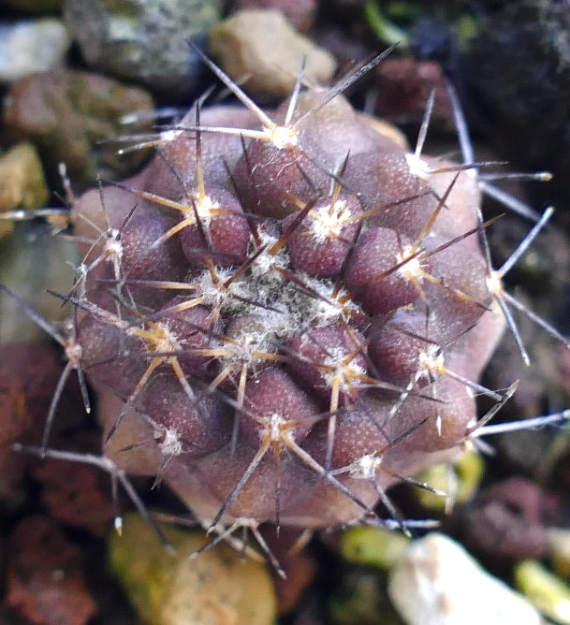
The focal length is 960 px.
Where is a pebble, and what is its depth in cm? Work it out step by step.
Location: (267, 52)
Opposite edges: (210, 34), (332, 74)
Apparent size = √((332 − 210)² + (74 − 34)²) = 128 px
Real size ≈ 1.0 cm
Distance from the camera = focal length × real size / apparent size = 960 × 1.0 / 128 = 7.5 cm
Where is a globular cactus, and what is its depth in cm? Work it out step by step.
Location: (284, 313)
Opposite edges: (111, 471), (471, 164)
Apparent size = √((471 − 111)² + (471 − 164)²) = 473 px
Real size ≈ 2.9 cm
Distance from the camera = focal length × real size / apparent size = 960 × 2.9 / 473 = 5.9 cm
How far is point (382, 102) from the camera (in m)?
0.083
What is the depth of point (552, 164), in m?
0.082
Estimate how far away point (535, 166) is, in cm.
8.3
